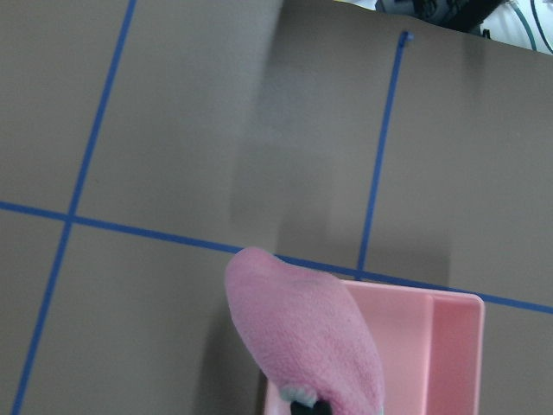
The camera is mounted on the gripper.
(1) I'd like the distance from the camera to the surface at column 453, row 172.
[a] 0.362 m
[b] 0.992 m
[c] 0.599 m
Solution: c
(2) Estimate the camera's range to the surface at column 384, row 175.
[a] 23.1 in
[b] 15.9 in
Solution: a
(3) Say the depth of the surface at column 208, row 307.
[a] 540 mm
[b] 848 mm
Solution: a
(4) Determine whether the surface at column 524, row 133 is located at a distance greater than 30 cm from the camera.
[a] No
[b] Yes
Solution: b
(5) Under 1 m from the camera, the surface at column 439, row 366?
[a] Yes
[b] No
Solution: a
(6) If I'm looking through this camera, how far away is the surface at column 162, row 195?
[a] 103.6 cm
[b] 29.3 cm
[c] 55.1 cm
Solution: c
